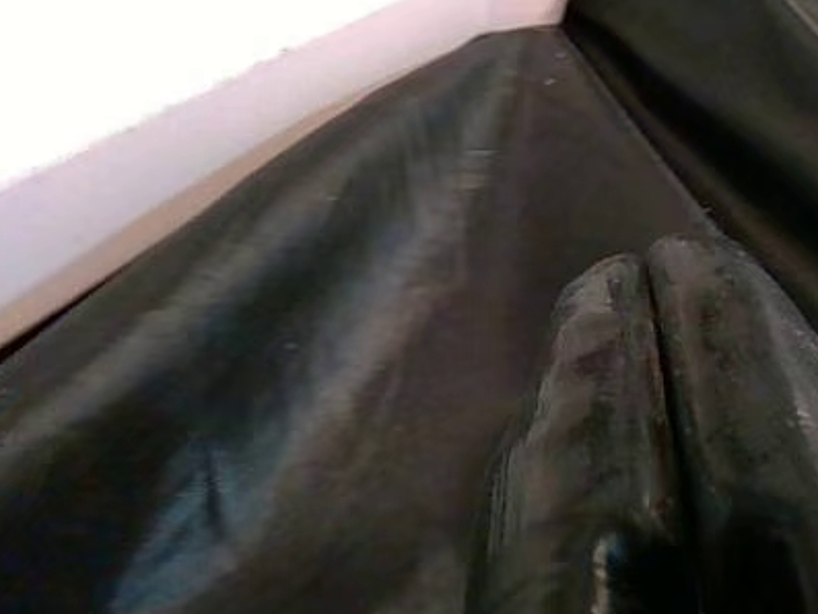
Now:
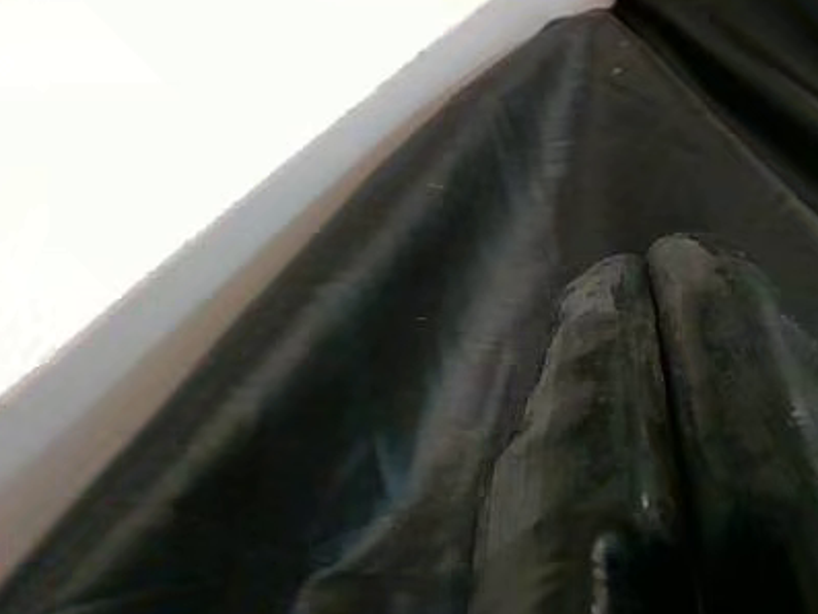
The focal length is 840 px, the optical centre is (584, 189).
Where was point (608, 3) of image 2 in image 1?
[553, 19]
